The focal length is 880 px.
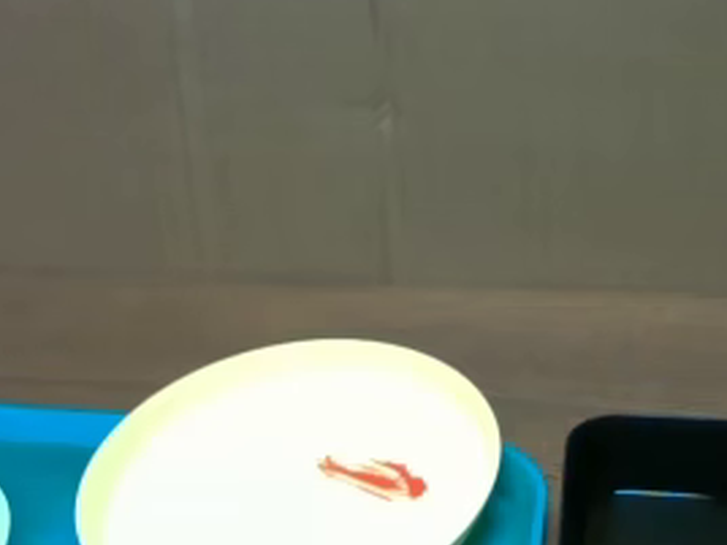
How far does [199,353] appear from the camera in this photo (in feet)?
1.923

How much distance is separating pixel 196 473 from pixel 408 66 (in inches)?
12.14

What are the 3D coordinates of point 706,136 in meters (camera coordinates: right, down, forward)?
(0.227, -0.090, 0.561)

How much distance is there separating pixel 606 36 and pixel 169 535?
39.3 centimetres

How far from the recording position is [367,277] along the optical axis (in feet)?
2.183

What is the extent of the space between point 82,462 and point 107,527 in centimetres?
8.5

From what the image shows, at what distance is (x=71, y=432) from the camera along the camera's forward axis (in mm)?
489

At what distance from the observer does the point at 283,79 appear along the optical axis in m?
0.626

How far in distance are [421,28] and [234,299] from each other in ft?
0.774

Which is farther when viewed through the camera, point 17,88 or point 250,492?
point 17,88

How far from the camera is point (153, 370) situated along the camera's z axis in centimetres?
56.7

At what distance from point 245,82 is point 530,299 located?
25.0 cm

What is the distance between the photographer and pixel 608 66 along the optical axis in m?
0.562

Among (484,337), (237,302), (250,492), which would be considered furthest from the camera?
(237,302)

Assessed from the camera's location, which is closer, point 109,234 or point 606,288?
point 606,288

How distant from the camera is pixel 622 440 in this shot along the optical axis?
388 millimetres

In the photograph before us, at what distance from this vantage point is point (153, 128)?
667mm

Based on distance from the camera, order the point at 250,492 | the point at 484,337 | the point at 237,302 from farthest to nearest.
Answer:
the point at 237,302
the point at 484,337
the point at 250,492

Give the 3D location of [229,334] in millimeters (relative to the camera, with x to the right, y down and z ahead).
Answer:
(-87, 43, 609)

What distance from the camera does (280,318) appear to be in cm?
62.7

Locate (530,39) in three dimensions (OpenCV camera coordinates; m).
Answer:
(0.110, -0.151, 0.570)

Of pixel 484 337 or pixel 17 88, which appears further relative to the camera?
pixel 17 88

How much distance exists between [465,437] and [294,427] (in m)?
0.089
